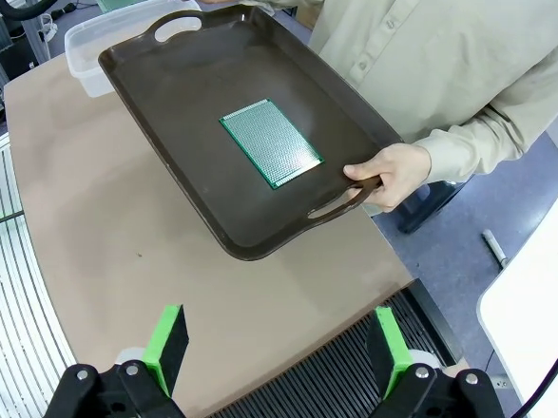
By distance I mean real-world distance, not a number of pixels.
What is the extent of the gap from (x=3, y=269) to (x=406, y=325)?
0.877 meters

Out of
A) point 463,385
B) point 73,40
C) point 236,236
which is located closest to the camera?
point 463,385

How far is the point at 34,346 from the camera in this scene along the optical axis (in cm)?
55.7

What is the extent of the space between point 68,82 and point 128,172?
13.04 inches

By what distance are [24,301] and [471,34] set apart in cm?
97.0

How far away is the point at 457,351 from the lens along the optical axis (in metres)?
0.527

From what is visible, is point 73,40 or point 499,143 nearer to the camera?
point 499,143

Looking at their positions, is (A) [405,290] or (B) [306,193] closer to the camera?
(B) [306,193]

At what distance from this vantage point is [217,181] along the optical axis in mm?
418

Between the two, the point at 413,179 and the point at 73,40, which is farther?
the point at 73,40

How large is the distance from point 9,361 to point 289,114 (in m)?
0.775

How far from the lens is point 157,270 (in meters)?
0.550

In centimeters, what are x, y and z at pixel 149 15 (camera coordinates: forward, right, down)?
(73.0, -32.5, -49.5)

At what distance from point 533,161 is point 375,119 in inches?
98.19

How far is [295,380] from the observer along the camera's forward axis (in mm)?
495

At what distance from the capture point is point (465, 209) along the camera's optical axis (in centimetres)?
179.3

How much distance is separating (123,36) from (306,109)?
601 millimetres

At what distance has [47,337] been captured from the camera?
56.9 cm

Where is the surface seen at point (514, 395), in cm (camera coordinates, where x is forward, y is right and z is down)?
(138.3, 133.9, 103.7)

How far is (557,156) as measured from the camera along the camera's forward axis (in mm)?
2255

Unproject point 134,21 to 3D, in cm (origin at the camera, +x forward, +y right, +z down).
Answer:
(72.0, -36.2, -47.8)

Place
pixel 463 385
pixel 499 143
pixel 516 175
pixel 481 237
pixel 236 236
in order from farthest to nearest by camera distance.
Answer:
pixel 516 175
pixel 481 237
pixel 499 143
pixel 236 236
pixel 463 385

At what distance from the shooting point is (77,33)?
24.67 inches
